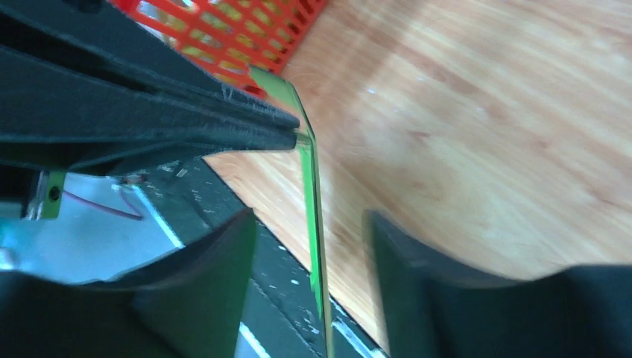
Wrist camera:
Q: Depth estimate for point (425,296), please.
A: Approximately 71mm
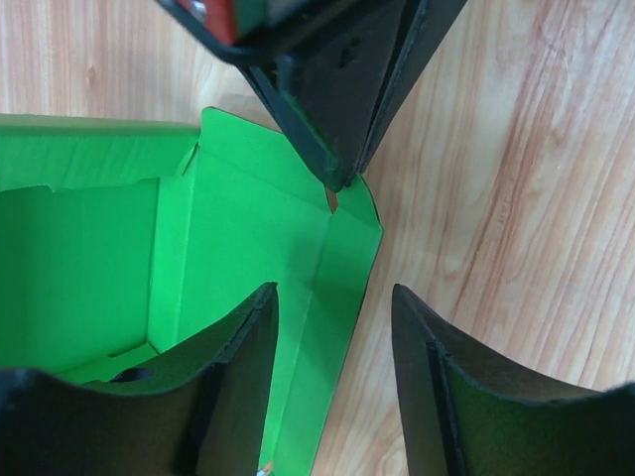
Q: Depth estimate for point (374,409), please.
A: Approximately 193mm
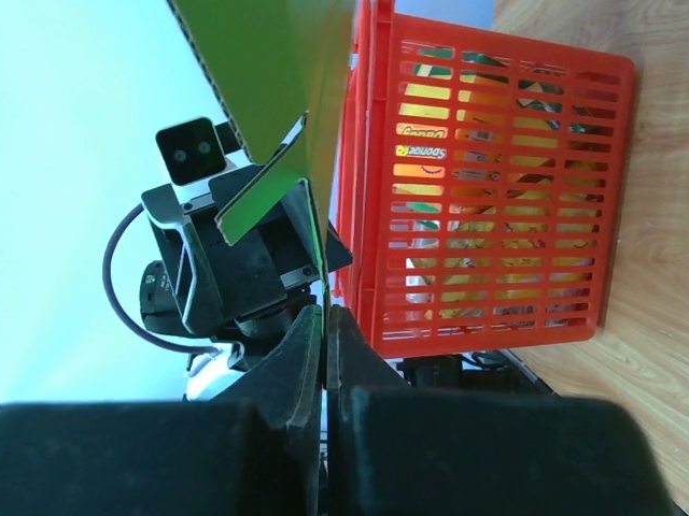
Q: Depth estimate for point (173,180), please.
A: Approximately 320mm
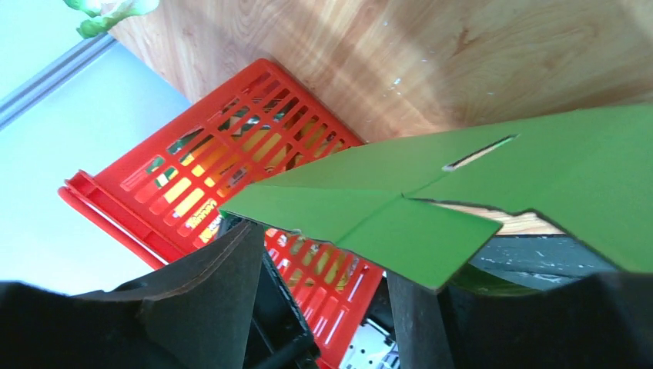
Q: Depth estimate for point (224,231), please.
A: Approximately 181mm
